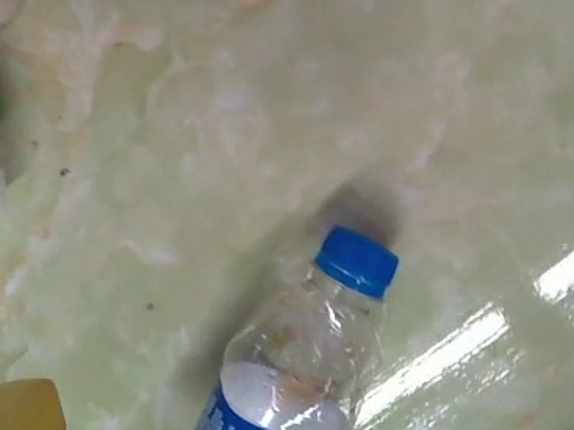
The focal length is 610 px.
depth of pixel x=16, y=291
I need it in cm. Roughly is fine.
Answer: 29
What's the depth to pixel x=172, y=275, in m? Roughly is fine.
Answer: 0.28
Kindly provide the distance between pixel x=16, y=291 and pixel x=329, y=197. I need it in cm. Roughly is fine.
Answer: 16
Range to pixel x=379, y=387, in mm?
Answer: 269
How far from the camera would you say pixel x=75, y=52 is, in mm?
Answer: 261
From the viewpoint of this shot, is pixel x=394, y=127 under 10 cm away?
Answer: No.
